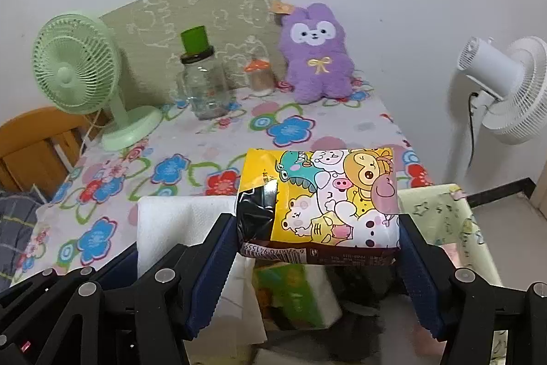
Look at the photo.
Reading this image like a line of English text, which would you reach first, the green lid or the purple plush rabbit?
the green lid

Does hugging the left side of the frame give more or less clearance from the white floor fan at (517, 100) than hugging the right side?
more

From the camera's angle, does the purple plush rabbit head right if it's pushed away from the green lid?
yes

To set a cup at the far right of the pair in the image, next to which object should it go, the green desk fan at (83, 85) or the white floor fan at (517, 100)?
the white floor fan

